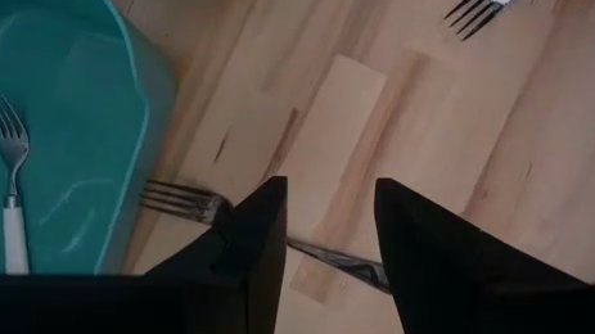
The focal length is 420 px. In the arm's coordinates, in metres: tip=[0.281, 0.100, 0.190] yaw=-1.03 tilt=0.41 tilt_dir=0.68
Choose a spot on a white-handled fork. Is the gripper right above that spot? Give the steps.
White-handled fork: at (10, 183)
Spot straight below the gripper: (331, 169)
Error right in the image ≈ -0.242 m
Error up in the image ≈ -0.011 m
Image right, in the arm's axes = (cos(yaw), sin(yaw)) = (cos(-1.03), sin(-1.03)) = (0.515, -0.857)
Image up, in the arm's axes = (-sin(yaw), cos(yaw)) = (0.857, 0.515)
Move = error right * image right + error up * image up = -0.242 * (0.515, -0.857) + (-0.011) * (0.857, 0.515) = (-0.134, 0.202) m
Goal = tip + move = (0.281, 0.100) + (-0.134, 0.202) = (0.147, 0.302) m
Length of the move = sqrt((-0.134)^2 + 0.202^2) = 0.242 m
Lined up (within 0.02 m)? 0.242 >= 0.02, so no
